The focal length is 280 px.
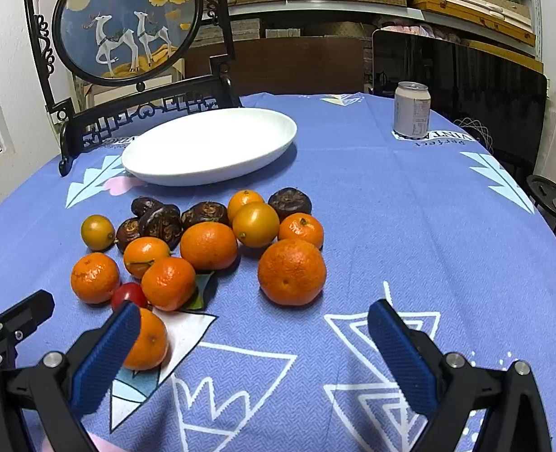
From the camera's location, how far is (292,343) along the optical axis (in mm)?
169

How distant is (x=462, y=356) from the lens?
66 millimetres

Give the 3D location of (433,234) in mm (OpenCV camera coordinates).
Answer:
(150, 9, 236)

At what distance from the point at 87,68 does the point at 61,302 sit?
1.507 feet

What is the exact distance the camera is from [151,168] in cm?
36.2

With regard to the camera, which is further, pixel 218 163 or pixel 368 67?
pixel 368 67

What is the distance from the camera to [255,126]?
1.454ft

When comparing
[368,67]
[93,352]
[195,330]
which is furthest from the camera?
[368,67]

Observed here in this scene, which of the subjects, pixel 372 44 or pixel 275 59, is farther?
pixel 275 59

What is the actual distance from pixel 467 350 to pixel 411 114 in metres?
0.376

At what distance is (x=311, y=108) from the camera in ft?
1.804

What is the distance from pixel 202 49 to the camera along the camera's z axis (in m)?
1.068

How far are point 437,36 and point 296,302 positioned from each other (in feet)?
4.581

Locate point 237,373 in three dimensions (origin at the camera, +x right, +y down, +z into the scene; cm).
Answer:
(-2.4, 9.1, 15.3)

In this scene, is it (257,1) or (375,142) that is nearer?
(375,142)

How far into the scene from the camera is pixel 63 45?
1.072 ft

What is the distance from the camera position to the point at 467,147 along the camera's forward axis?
1.238 feet

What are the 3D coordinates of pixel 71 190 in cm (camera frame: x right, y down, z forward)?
(-32.3, -5.6, 34.4)

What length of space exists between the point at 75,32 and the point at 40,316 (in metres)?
0.538

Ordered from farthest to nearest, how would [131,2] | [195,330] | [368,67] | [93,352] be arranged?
1. [368,67]
2. [131,2]
3. [195,330]
4. [93,352]

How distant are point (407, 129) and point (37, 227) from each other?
593 millimetres

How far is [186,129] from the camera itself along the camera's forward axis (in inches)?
17.76

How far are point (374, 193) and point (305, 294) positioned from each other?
0.172 meters
